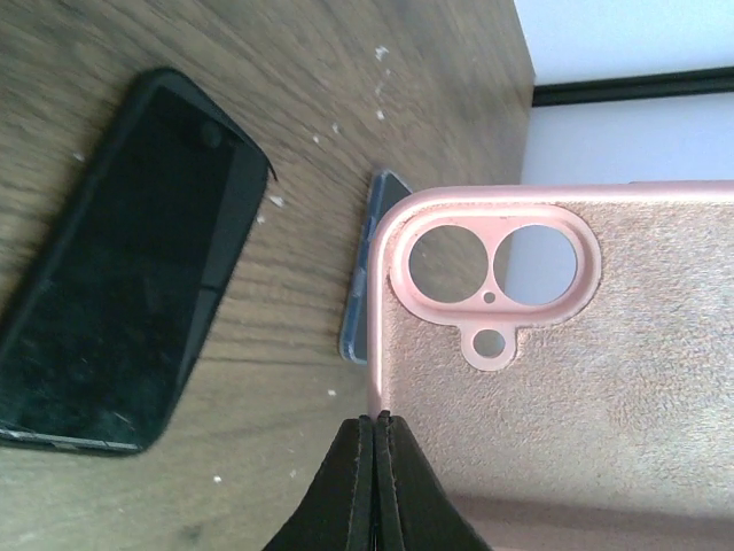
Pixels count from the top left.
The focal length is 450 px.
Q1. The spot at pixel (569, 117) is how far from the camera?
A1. Roughly 32.1 in from the viewpoint.

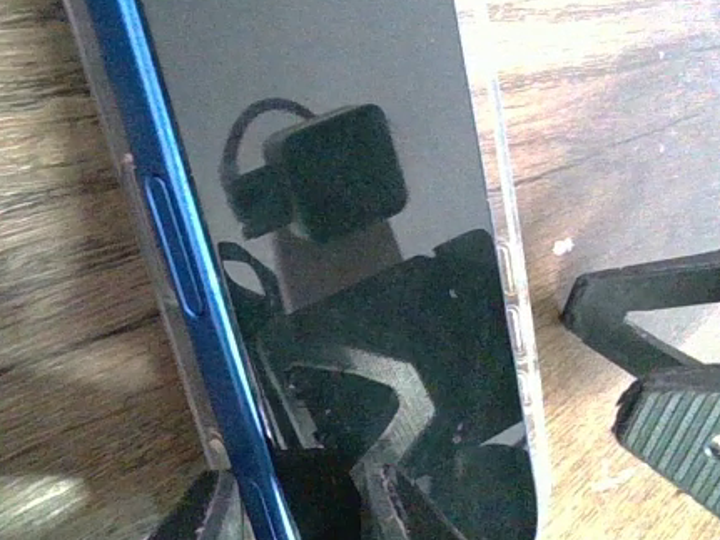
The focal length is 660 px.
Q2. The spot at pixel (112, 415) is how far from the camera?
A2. Roughly 3.5 in from the viewpoint.

